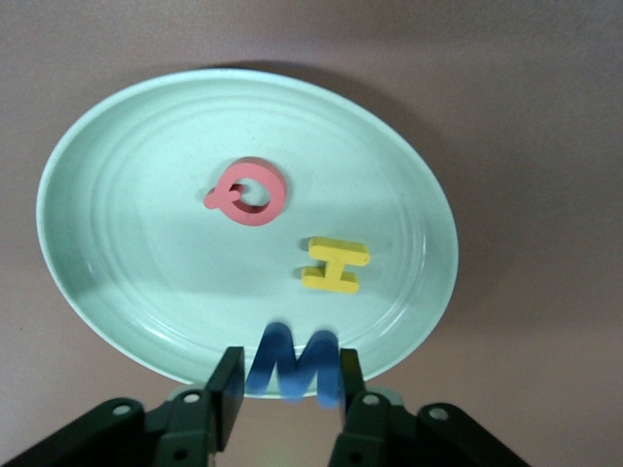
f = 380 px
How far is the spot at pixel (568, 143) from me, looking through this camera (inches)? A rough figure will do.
It's about 7 in away.

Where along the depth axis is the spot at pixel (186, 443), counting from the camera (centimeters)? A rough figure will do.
9 cm from the camera.

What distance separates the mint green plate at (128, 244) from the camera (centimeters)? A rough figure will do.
About 20 cm from the camera.

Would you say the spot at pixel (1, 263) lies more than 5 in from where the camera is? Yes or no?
yes

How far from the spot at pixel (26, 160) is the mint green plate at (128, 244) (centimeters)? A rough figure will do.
approx 6 cm

